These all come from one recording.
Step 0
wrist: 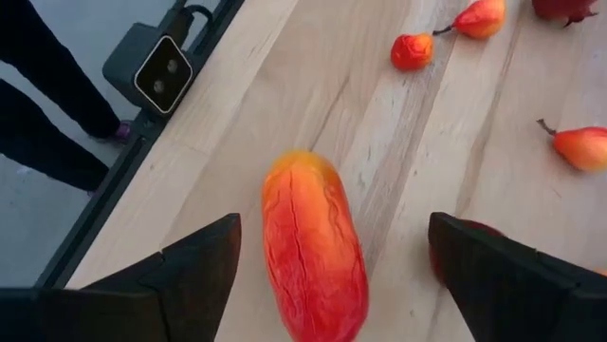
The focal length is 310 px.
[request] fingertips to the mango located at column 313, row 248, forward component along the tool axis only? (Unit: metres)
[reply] 0.04m
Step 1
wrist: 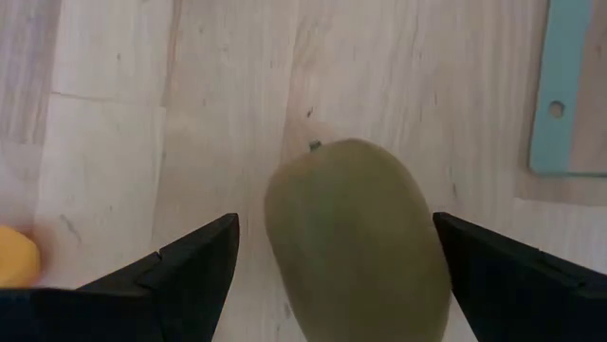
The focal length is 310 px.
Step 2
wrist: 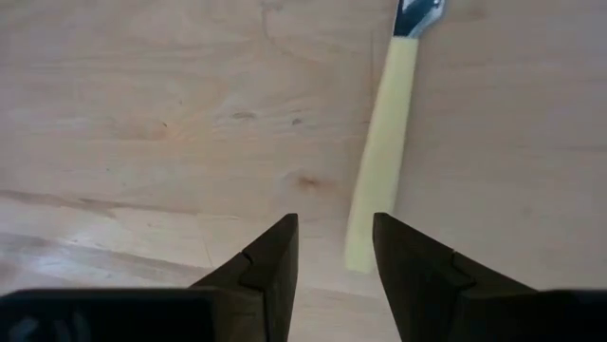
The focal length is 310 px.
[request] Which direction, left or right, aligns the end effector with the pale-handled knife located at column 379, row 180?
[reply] right
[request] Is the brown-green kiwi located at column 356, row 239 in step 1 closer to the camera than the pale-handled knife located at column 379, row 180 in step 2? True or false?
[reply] true
